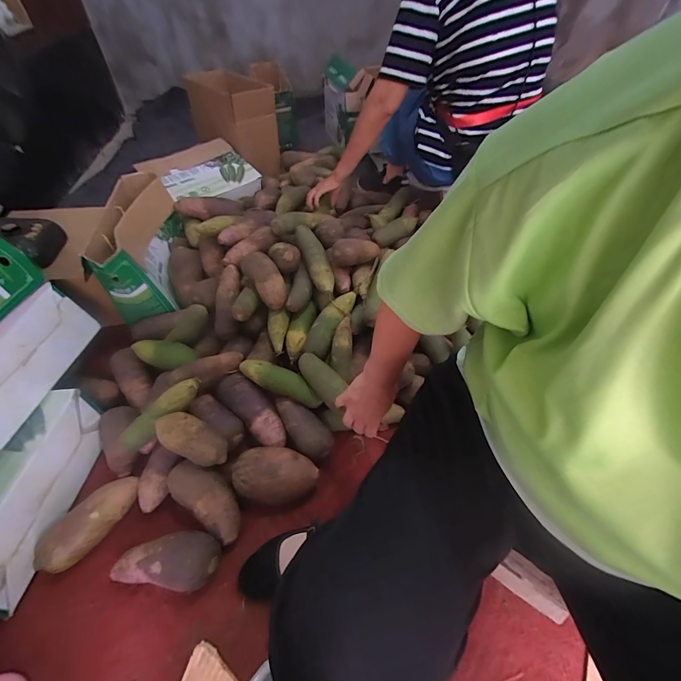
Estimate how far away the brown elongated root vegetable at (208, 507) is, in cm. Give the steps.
Opposite edges: (170, 471), (238, 534)
True size ~ 16.8 cm
Size in the image = sqrt((238 - 170)**2 + (534 - 471)**2) = 93 px
Focal length ~ 350 px
Depth = focal length * true size / size in the image = 350 * 16.8 / 93 = 63.2 cm
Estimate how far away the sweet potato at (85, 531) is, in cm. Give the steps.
Opposite edges: (35, 569), (138, 479)
True size ~ 24.1 cm
Size in the image = sqrt((138 - 35)**2 + (569 - 479)**2) = 137 px
Depth = focal length * true size / size in the image = 350 * 24.1 / 137 = 61.6 cm
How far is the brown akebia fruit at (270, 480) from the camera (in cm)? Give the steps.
Opposite edges: (231, 476), (319, 476)
True size ~ 16.6 cm
Size in the image = 319 - 231 = 88 px
Depth = focal length * true size / size in the image = 350 * 16.6 / 88 = 66.0 cm
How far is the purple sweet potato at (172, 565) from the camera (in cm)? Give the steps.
Opposite edges: (125, 552), (217, 567)
True size ~ 15.3 cm
Size in the image = sqrt((217 - 125)**2 + (567 - 552)**2) = 93 px
Depth = focal length * true size / size in the image = 350 * 15.3 / 93 = 57.6 cm
